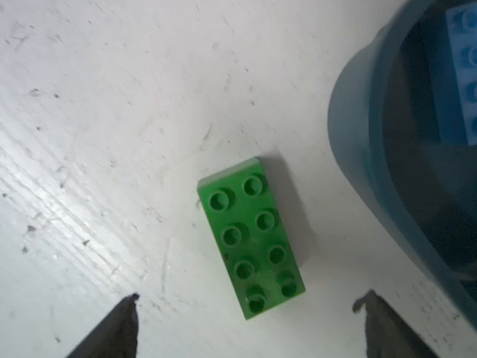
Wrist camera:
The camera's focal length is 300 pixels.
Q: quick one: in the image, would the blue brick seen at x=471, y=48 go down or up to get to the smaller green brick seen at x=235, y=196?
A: Down.
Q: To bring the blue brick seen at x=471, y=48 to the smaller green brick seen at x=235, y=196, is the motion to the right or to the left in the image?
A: Left.
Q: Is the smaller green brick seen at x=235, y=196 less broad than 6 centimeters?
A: Yes.
